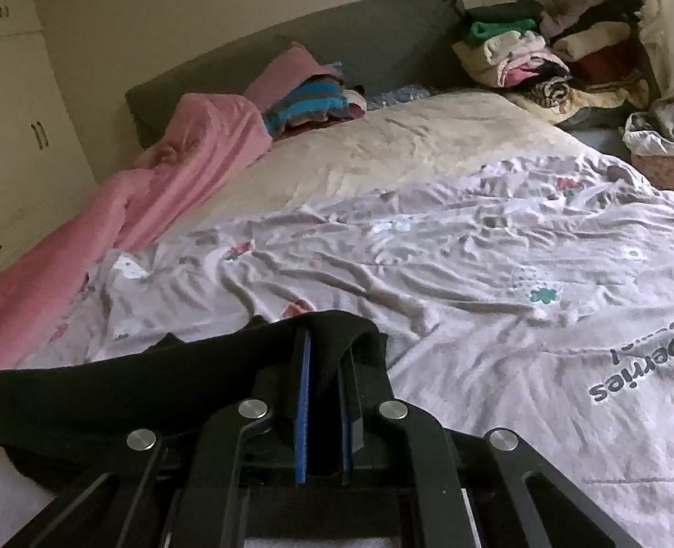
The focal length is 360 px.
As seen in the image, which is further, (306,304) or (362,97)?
(362,97)

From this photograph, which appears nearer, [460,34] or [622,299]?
[622,299]

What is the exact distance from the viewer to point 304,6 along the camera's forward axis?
5.526 feet

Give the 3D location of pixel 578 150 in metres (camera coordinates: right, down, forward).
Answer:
(0.535, -0.260, 0.623)

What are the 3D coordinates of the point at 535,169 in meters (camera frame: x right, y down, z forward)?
(0.365, -0.184, 0.562)

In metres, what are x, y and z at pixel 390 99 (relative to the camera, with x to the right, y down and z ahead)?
(0.275, -0.861, 1.618)

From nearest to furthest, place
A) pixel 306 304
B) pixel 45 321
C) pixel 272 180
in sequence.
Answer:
pixel 306 304 → pixel 45 321 → pixel 272 180

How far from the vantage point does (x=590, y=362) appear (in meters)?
0.248

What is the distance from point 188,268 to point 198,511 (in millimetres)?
605

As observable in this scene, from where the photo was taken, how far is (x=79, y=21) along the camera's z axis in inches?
64.61

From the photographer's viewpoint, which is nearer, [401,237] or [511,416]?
[511,416]

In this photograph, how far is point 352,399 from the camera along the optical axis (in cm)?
8.1

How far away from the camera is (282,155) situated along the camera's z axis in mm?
1286

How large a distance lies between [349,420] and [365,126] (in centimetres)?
138.4

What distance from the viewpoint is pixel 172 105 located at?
1856 millimetres

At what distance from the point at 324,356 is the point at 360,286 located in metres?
0.341

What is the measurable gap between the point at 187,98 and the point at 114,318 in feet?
4.018

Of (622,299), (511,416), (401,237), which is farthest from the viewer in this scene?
(401,237)

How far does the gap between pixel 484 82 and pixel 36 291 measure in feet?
5.928

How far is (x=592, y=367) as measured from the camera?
9.56 inches

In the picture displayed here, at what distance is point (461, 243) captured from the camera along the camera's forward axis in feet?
1.506

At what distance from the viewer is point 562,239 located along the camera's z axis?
0.400 m

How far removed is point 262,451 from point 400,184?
2.391ft
